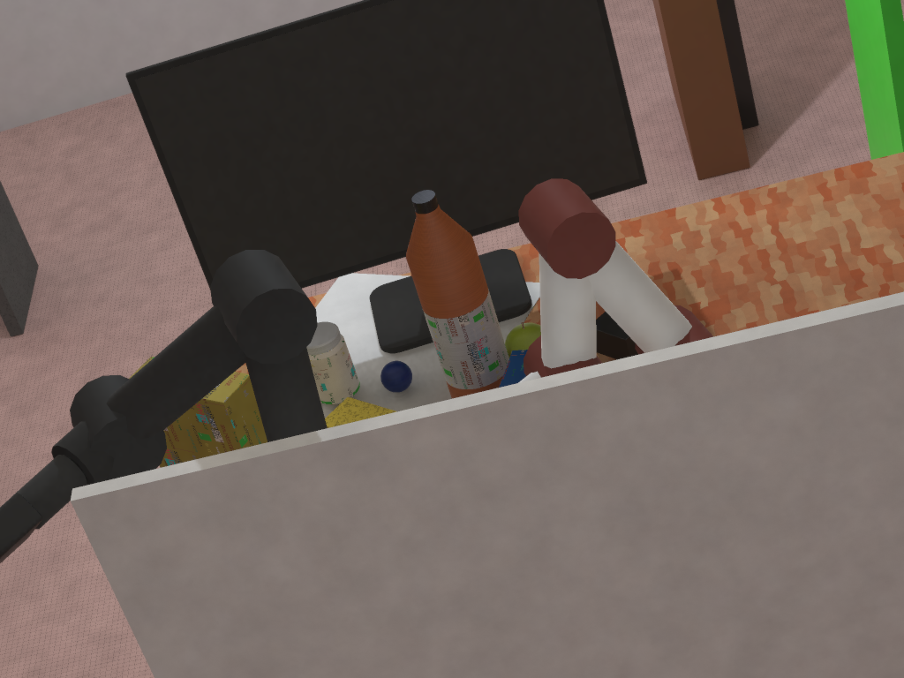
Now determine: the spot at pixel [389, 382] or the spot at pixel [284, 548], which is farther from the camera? the spot at pixel [389, 382]
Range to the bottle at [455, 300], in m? 2.58 m
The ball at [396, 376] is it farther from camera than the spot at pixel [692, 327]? yep
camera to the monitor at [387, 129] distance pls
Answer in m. 2.74 m
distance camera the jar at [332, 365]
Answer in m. 2.74 m
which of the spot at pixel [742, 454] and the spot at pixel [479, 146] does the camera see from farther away the spot at pixel [479, 146]
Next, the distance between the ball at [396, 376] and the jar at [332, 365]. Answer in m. 0.09 m
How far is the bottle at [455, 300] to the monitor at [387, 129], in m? 0.29 m
